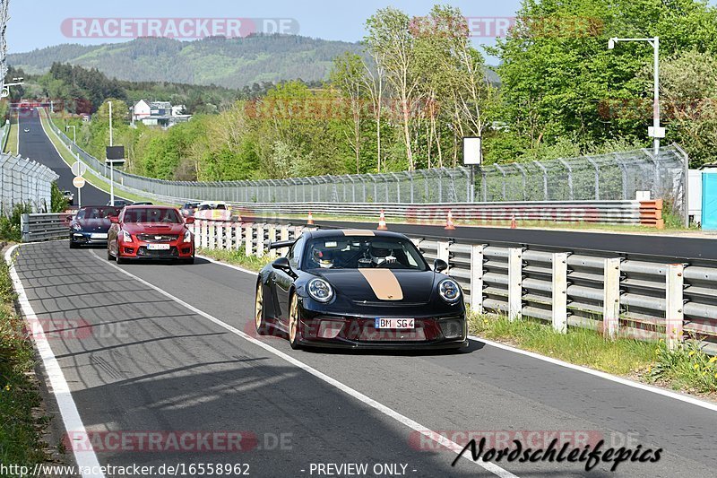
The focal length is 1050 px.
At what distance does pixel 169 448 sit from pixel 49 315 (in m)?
8.83

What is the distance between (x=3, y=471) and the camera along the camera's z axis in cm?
571

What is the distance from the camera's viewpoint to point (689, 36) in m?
65.1

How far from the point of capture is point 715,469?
620 cm

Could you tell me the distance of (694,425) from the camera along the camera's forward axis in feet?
24.8

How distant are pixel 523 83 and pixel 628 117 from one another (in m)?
10.1

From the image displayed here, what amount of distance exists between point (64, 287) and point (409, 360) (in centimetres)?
1074

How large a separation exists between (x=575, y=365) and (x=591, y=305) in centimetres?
151

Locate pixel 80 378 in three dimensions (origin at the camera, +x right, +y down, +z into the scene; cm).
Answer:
(-253, 127, 956)

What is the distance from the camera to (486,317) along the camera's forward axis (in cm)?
1391

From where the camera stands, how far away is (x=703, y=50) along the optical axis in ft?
216

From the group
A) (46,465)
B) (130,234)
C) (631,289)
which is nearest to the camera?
(46,465)

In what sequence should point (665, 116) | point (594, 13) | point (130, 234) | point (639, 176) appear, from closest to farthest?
point (130, 234) < point (639, 176) < point (665, 116) < point (594, 13)

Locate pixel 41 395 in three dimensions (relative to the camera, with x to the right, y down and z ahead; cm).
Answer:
(-264, 130, 877)

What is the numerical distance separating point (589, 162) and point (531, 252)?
3140 cm

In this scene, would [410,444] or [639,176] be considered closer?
[410,444]

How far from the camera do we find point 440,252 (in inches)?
619

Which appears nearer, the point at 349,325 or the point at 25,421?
the point at 25,421

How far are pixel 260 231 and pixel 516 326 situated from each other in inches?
609

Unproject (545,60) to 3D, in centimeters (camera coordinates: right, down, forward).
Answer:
(1198, -1144, 6750)

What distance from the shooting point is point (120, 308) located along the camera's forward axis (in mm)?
15852

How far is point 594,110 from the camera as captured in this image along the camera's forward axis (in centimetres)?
6619

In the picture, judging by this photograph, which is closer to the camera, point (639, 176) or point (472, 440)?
point (472, 440)
